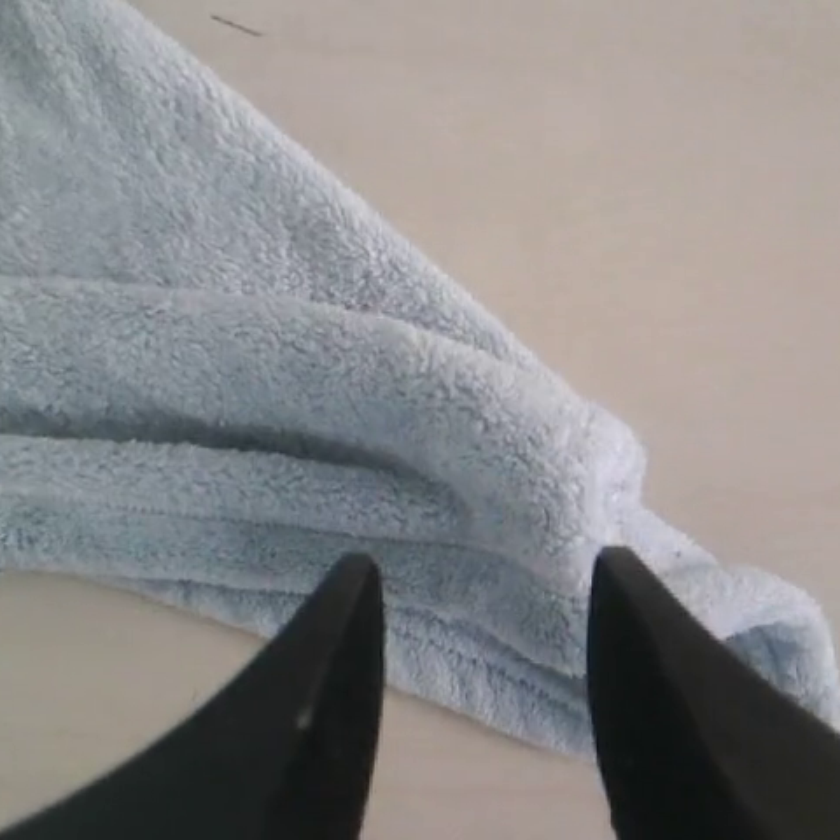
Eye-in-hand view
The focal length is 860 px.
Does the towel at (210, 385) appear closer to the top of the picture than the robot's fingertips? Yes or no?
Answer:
Yes
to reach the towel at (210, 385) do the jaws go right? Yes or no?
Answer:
No
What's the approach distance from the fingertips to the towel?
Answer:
0.132 m
